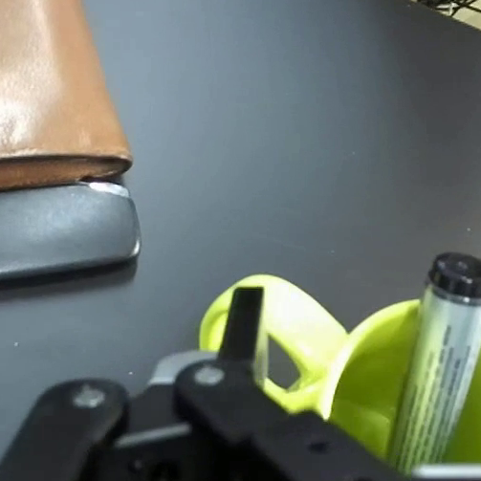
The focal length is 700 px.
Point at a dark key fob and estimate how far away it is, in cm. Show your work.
Position in the image: (33, 231)
Edge pixels: (26, 188), (36, 275)
Size in pixels = sqrt((36 - 26)^2 + (275 - 188)^2) = 88 px
True size: about 3.4 cm
Distance from the camera = focal length * true size / size in pixels = 700 * 3.4 / 88 = 27.0 cm
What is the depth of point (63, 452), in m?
0.097
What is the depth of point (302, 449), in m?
0.092
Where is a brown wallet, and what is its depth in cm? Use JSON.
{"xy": [4, 105], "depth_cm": 25.8}
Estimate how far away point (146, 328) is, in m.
0.269
